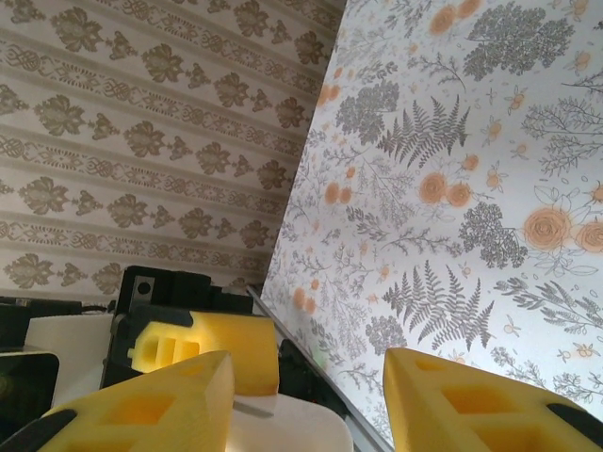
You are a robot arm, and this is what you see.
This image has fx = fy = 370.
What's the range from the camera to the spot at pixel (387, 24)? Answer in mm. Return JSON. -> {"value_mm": 603}
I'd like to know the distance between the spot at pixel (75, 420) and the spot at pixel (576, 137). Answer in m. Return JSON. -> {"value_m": 0.420}
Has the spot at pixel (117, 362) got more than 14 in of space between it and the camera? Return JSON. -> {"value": false}
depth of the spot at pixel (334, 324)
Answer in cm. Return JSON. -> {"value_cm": 58.6}
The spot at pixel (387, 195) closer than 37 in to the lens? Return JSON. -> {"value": true}
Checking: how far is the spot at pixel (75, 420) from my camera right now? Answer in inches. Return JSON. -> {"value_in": 2.4}
